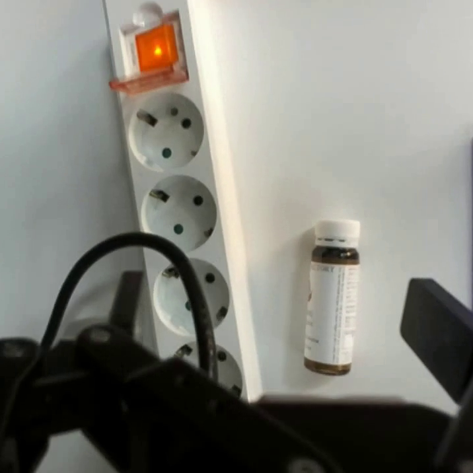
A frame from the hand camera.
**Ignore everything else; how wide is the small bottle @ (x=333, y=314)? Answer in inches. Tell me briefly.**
It's about 1.0 in across.

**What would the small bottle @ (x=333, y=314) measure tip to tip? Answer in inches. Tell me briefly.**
Around 3.1 in, longest side.

